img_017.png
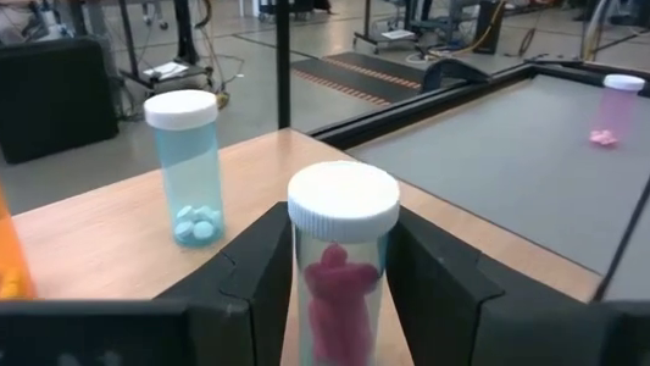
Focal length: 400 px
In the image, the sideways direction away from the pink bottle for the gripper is left.
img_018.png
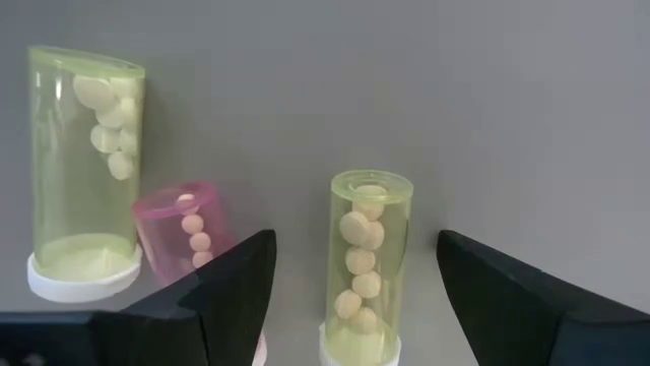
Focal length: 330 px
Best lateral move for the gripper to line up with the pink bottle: left.
